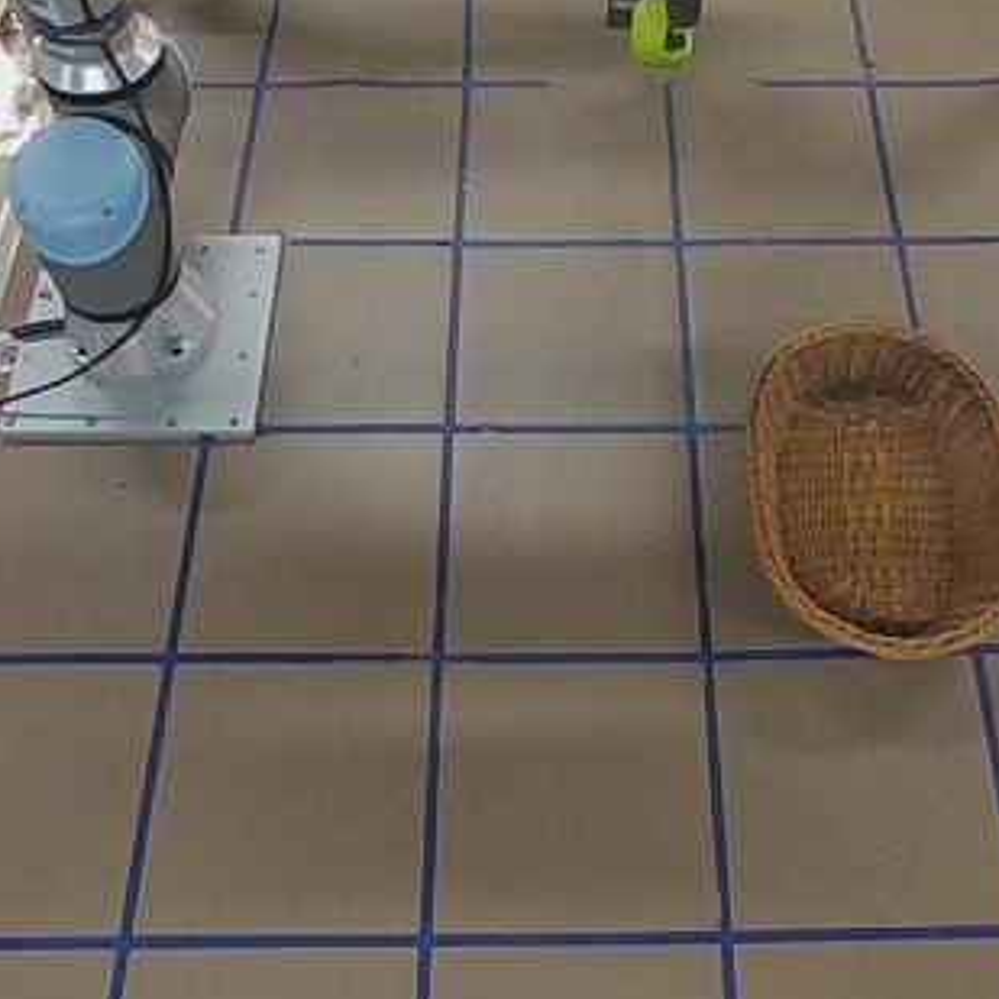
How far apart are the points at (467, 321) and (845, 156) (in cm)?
47.9
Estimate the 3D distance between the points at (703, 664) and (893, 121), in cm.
72.1
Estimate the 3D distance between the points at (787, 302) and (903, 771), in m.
0.504
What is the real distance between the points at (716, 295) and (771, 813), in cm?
54.5
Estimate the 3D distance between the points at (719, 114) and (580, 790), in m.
0.813
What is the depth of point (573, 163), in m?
1.359
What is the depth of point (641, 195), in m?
1.336
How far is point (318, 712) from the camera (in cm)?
104.0
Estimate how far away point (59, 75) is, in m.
1.074
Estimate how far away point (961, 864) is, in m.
0.971
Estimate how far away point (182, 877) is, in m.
0.974
